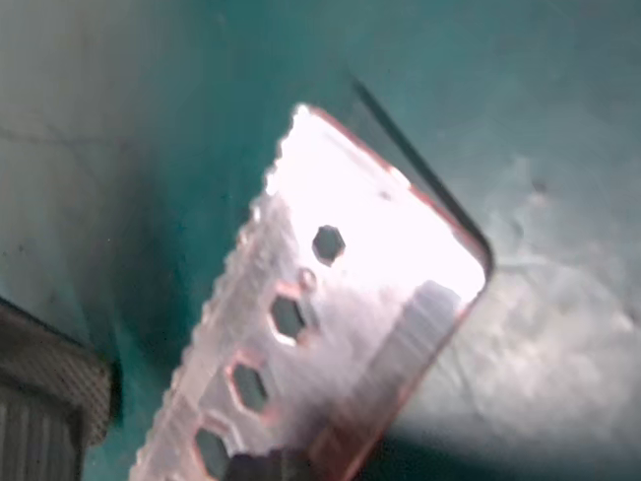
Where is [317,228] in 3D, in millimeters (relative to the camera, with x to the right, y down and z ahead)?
(-1, -2, 100)

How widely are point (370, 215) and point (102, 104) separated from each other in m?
0.074

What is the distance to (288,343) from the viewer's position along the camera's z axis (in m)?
0.107

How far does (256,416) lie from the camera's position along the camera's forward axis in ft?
0.372

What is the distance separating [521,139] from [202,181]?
6.0 centimetres

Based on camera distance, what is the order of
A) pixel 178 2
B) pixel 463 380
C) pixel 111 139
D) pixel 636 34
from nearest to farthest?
1. pixel 636 34
2. pixel 463 380
3. pixel 178 2
4. pixel 111 139

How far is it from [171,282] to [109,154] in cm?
3.1

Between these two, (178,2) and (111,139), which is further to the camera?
(111,139)

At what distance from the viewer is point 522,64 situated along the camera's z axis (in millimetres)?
76

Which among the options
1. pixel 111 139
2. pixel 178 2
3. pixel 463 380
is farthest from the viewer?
pixel 111 139

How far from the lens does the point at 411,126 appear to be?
88 mm

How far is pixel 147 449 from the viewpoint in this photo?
0.442 ft

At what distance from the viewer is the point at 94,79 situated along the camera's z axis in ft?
0.457

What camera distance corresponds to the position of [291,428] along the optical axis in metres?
0.109

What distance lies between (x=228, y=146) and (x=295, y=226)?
0.067 ft

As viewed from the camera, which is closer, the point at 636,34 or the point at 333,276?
the point at 636,34

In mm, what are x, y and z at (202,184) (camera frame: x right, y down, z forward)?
(-22, -10, 119)

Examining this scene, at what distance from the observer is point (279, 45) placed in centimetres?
10.1

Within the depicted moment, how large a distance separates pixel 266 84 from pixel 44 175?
0.083 m

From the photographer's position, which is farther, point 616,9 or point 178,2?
point 178,2

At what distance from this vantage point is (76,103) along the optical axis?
146mm

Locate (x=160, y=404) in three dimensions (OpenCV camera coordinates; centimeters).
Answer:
(-3.2, 2.9, 13.2)
